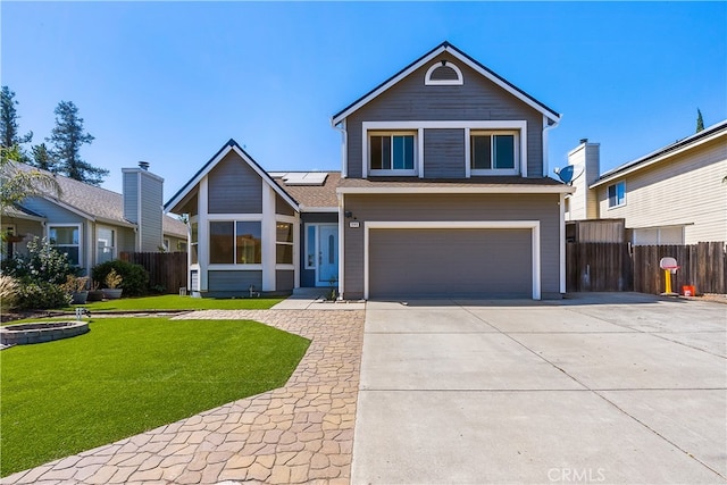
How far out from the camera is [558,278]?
1069cm

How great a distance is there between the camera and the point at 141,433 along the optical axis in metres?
3.00

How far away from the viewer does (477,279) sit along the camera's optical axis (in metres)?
10.8

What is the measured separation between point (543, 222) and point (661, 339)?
5160mm

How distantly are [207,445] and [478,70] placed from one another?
500 inches

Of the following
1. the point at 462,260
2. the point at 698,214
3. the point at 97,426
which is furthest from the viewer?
the point at 698,214

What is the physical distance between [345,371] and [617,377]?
3469 millimetres

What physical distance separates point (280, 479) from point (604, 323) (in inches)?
300

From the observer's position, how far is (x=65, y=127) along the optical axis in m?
36.0

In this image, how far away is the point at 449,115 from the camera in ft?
37.9

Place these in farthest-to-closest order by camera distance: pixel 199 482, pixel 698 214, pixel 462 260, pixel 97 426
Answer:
pixel 698 214, pixel 462 260, pixel 97 426, pixel 199 482

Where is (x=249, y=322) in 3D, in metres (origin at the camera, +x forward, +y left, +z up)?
(7.64, 2.62, -1.82)

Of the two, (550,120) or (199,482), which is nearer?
(199,482)

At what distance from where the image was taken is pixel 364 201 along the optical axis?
1056cm

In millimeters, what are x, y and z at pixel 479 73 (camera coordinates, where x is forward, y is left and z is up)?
(11531, -4029, 5856)

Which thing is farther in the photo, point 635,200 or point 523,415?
point 635,200

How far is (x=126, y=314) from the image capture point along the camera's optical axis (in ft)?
29.6

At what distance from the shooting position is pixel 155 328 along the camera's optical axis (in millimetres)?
7090

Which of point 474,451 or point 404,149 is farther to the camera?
point 404,149

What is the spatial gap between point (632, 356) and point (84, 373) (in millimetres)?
7837

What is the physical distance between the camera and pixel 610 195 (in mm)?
18344

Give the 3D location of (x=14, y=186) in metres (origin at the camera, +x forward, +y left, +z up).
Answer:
(9.94, 10.42, 1.66)

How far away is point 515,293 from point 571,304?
5.21ft
